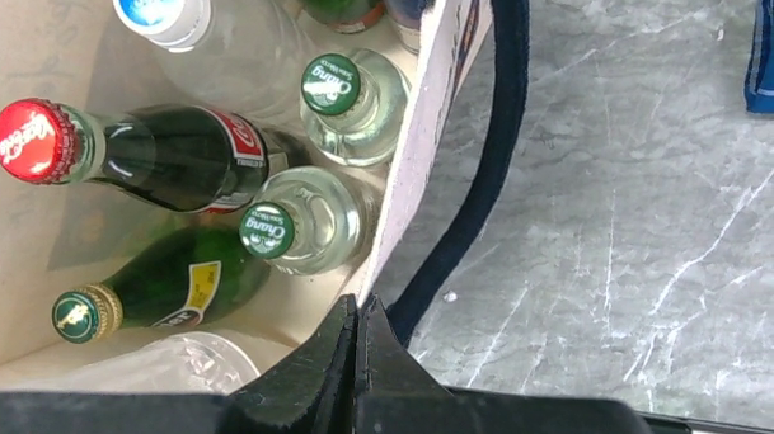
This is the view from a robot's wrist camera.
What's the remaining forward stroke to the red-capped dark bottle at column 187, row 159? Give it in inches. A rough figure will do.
Roughly 4 in ahead of the tips.
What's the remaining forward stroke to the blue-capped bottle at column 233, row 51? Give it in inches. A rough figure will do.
Roughly 5 in ahead of the tips.
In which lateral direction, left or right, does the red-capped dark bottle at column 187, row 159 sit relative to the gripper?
Left, no doubt.
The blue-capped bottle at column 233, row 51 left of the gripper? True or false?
True.
